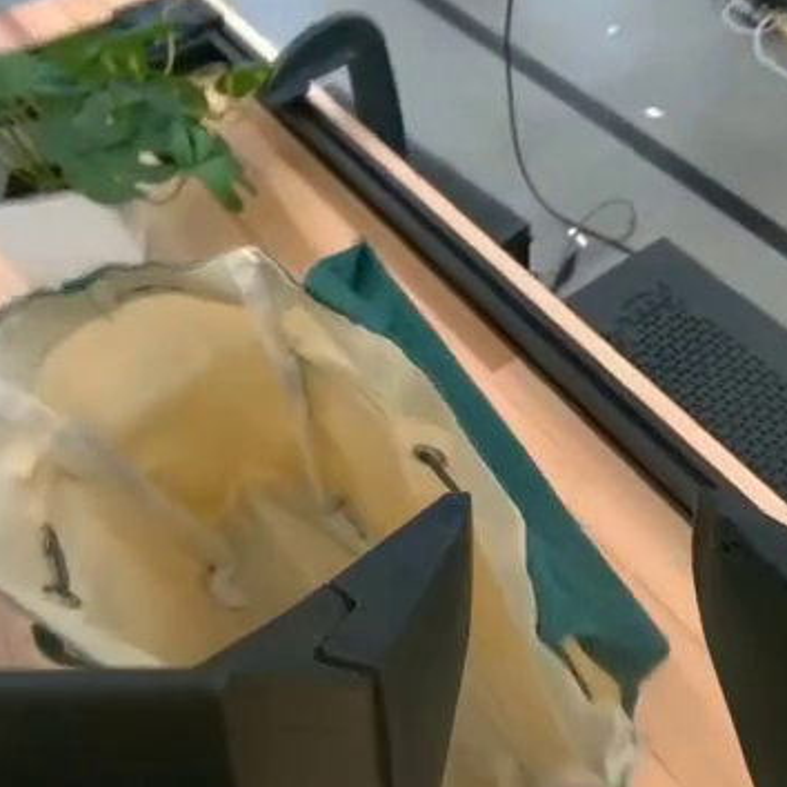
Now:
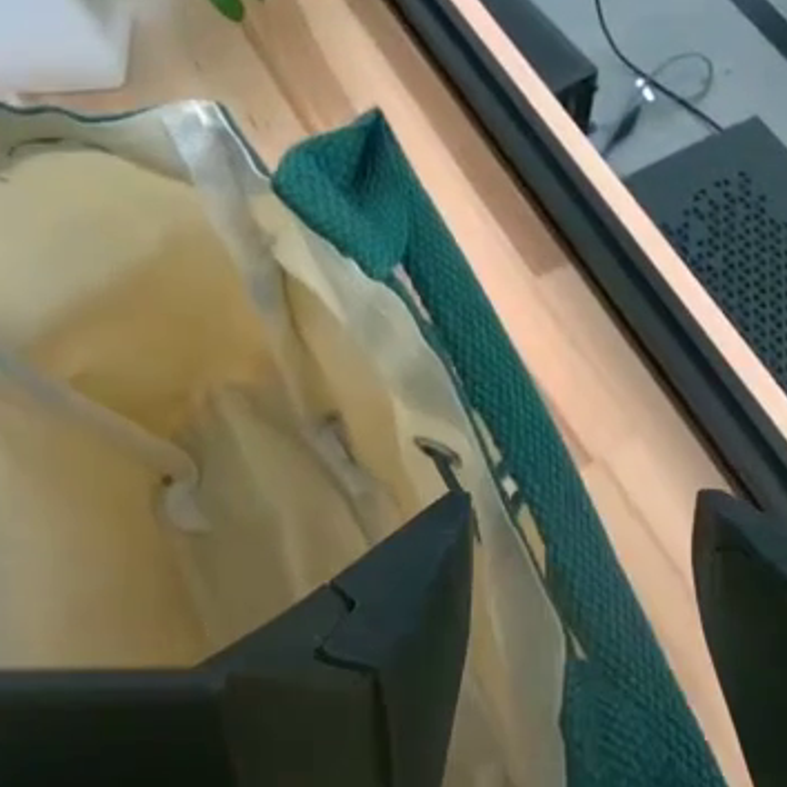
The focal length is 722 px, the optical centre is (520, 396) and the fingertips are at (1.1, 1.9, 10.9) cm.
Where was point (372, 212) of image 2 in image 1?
[368, 300]
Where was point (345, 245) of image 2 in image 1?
[355, 316]
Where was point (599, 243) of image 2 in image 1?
[541, 341]
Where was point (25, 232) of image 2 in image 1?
[116, 360]
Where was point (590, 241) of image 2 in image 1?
[534, 341]
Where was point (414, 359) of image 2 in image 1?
[409, 380]
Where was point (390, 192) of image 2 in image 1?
[378, 288]
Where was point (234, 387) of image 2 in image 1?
[263, 483]
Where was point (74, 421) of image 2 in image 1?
[149, 509]
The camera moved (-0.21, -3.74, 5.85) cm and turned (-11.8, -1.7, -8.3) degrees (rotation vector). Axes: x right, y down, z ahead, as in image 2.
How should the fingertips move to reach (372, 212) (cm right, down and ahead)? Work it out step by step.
In image 1: (368, 300)
Lens distortion: small
With the camera's turn undone = (368, 300) rotated by (11.8, 1.7, 8.3) degrees = (410, 123)
Shift in y = 123 - 212 = -89 px
Pixels from centre = 123 - 396 = -273 px
Depth = (focal length * move down - pixels from centre * move ahead) / shift = (722 * (-3.74) - (-273) * 5.85) / (-89) = (-2700.28 - (-1597.05)) / (-89) = -1103.23 / (-89) = 12.4 cm
Right of the camera = (x - centre x) * depth / focal length = (372 - 520) * 12.4 / 722 = -2.5 cm
Down from the camera = (y - centre y) * depth / focal length = (212 - 396) * 12.4 / 722 = -3.2 cm
From the fingertips = (right, down, depth) - fingertips = (-2.5, -3.2, 12.4) - (1.1, 1.9, 10.9) = (-3.6, -5.1, 1.5) cm
Would the fingertips close on that exact spot? no
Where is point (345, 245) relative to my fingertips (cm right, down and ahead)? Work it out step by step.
In image 1: (355, 316)
Lens distortion: small
With the camera's turn undone = (355, 316) rotated by (11.8, 1.7, 8.3) degrees = (395, 138)
Shift in y = 138 - 245 = -107 px
Pixels from centre = 138 - 396 = -258 px
Depth = (focal length * move down - pixels from centre * move ahead) / shift = (722 * (-3.74) - (-258) * 5.85) / (-107) = (-2700.28 - (-1509.3)) / (-107) = -1190.98 / (-107) = 11.1 cm
Right of the camera = (x - centre x) * depth / focal length = (345 - 520) * 11.1 / 722 = -2.7 cm
Down from the camera = (y - centre y) * depth / focal length = (245 - 396) * 11.1 / 722 = -2.3 cm
From the fingertips = (right, down, depth) - fingertips = (-2.7, -2.3, 11.1) - (1.1, 1.9, 10.9) = (-3.8, -4.2, 0.2) cm
Would the fingertips close on that exact spot? no
